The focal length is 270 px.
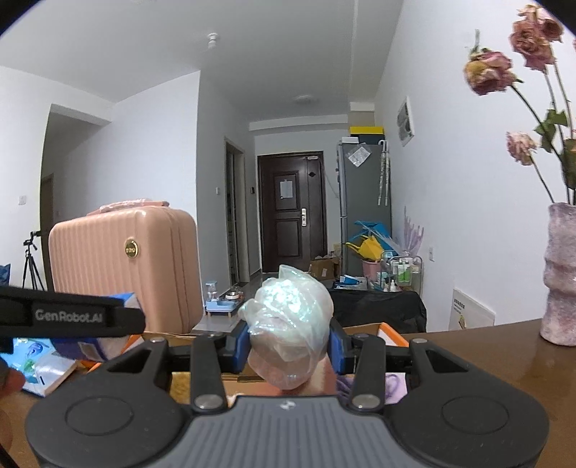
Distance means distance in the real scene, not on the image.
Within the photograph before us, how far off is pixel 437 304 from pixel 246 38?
272.7 centimetres

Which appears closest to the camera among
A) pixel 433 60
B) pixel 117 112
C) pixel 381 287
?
pixel 433 60

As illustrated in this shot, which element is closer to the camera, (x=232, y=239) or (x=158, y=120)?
(x=158, y=120)

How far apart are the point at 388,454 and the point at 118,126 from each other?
3754 mm

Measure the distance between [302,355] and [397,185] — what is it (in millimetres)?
2628

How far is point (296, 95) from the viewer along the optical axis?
3261 mm

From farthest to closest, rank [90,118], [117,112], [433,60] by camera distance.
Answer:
[117,112]
[90,118]
[433,60]

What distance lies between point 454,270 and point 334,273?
2.942 meters

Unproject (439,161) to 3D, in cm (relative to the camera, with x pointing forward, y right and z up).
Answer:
(132.1, 88.4, 57.8)

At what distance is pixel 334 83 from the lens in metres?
2.846

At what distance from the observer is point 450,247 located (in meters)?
1.283

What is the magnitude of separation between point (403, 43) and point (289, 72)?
5.074 feet

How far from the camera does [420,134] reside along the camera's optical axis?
1.572 metres

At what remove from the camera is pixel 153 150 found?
8.334ft

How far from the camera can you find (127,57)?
1.717m

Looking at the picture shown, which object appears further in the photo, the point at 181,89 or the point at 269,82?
the point at 269,82

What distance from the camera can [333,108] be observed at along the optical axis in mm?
3694

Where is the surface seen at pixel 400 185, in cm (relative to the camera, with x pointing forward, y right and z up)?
(229.4, 104.0, 69.5)

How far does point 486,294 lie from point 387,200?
2002 mm

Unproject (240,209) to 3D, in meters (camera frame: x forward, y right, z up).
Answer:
(3.899, -0.724, 0.749)

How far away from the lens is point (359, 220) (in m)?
2.794

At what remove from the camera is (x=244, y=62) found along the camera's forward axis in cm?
228.6

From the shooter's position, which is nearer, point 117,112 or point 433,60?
point 433,60
